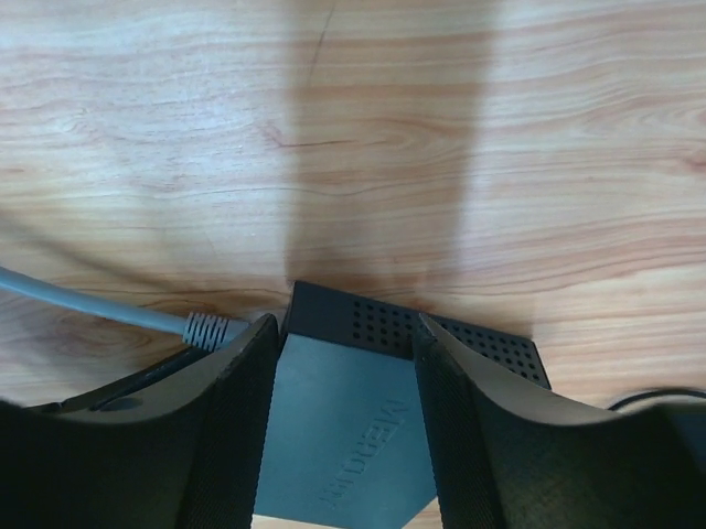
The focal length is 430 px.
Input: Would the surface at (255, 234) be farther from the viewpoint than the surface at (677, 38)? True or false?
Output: true
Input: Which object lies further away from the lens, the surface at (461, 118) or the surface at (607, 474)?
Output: The surface at (461, 118), I'd say.
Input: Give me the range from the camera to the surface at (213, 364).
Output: It's about 9.6 centimeters away.
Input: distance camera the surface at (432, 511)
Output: Its depth is about 29.2 centimeters.
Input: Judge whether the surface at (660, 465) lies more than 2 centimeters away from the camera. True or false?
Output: true
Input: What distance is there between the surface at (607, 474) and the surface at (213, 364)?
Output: Approximately 7.8 centimeters.
